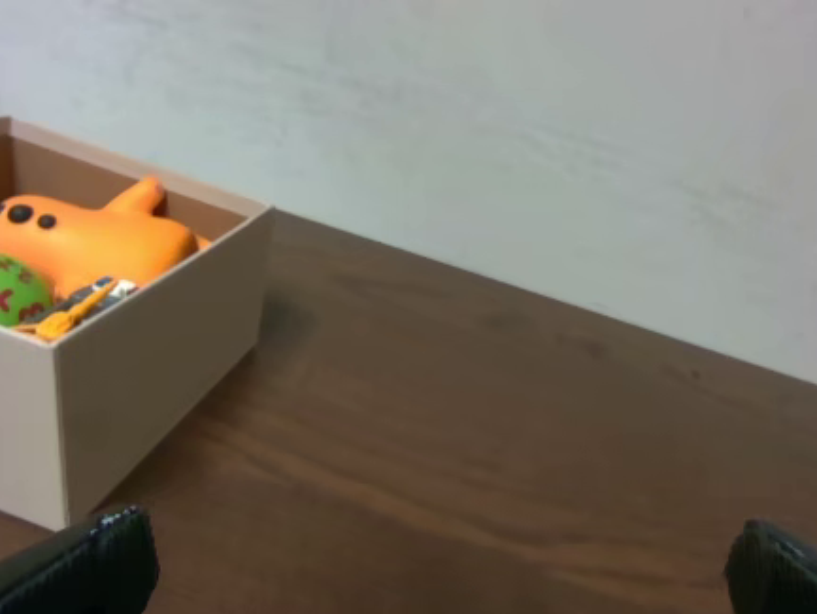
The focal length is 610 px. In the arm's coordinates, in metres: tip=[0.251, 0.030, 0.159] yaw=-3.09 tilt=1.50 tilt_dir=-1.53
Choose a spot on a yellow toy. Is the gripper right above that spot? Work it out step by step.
Yellow toy: pixel (78, 244)
Spot straight below the gripper: below the image
Error right in the image ~ -0.186 m
Error up in the image ~ 0.250 m
Image right, in the arm's axes = (cos(yaw), sin(yaw)) = (cos(-3.09), sin(-3.09)) = (-0.999, -0.052)
Image up, in the arm's axes = (-sin(yaw), cos(yaw)) = (0.052, -0.999)
Move = error right * image right + error up * image up = -0.186 * (-0.999, -0.052) + 0.250 * (0.052, -0.999) = (0.199, -0.240) m
Target = tip + move = (0.251, 0.030) + (0.199, -0.240) = (0.450, -0.210) m
Length of the move = sqrt(0.199**2 + (-0.240)**2) = 0.312 m
Lined up (within 0.02 m)? 0.312 >= 0.02, so no
